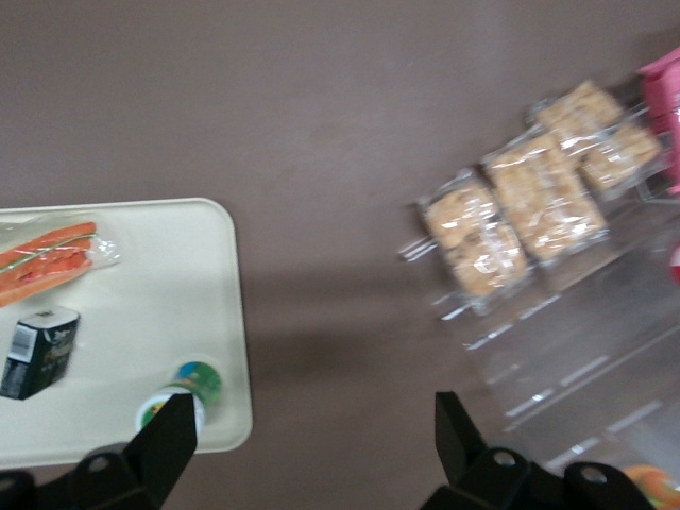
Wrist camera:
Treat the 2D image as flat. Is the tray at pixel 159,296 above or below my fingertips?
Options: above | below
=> above
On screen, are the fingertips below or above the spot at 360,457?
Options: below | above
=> above
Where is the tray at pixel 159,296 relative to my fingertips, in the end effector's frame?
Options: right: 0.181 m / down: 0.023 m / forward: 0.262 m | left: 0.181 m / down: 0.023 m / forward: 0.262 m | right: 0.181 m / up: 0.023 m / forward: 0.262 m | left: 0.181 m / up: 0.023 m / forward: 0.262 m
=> left: 0.181 m / down: 0.023 m / forward: 0.262 m
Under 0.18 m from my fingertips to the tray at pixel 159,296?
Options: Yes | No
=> No
